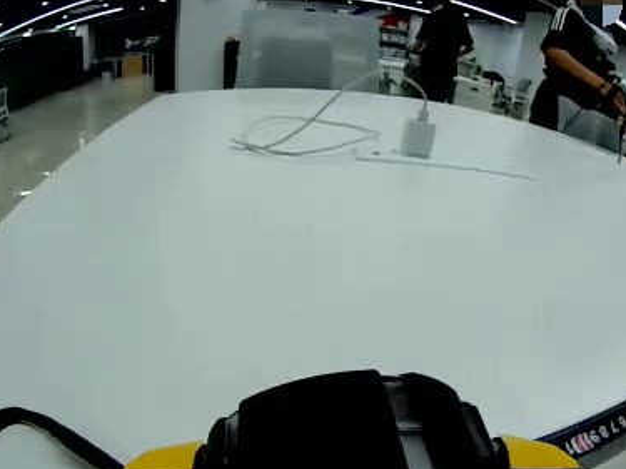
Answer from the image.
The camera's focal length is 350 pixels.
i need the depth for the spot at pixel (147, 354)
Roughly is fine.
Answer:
Somewhere near 0.18 m.
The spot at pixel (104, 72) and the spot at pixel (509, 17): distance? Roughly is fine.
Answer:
About 6.79 m, straight-line.
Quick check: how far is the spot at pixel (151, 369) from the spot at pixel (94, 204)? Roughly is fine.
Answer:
Around 0.25 m.
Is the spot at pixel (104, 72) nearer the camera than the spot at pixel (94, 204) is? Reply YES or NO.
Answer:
NO.
